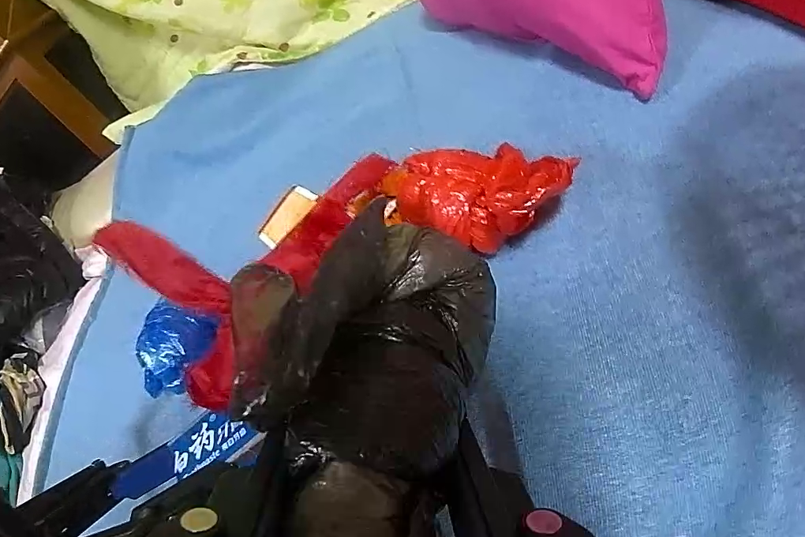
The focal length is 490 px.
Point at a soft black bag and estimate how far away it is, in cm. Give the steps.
Pixel: (367, 365)
Edges: (234, 384), (458, 432)
Size in pixels = sqrt((458 - 234)^2 + (432 - 384)^2) = 229 px
True size: about 4.7 cm
Distance = focal length * true size / size in pixels = 490 * 4.7 / 229 = 10.1 cm
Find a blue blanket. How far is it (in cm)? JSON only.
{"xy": [679, 369], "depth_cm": 17.5}
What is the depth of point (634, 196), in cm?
23.4
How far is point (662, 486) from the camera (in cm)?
15.6
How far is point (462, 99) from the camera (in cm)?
36.7
